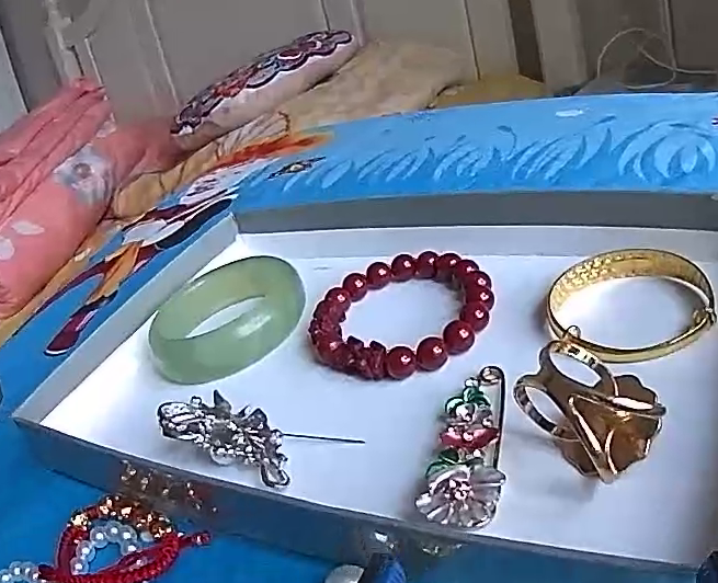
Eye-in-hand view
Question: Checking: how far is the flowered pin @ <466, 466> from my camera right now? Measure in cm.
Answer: The camera is 18 centimetres from the flowered pin @ <466, 466>.

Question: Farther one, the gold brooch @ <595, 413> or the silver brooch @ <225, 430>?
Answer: Probably the silver brooch.

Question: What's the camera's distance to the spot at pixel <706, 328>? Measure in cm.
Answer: About 20 centimetres from the camera.

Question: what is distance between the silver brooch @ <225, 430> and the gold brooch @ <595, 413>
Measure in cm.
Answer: Straight line: 13 centimetres.

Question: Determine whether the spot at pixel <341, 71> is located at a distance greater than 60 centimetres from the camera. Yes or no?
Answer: Yes

